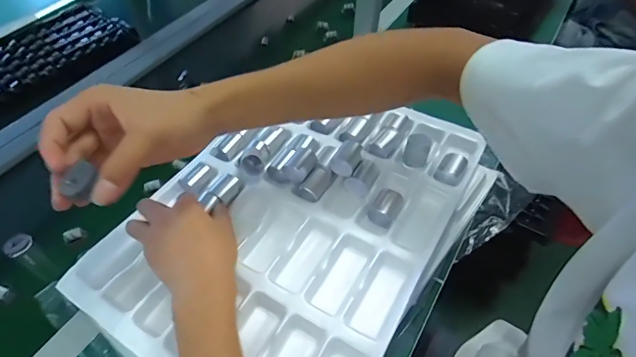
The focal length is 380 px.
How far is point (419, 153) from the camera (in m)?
0.474
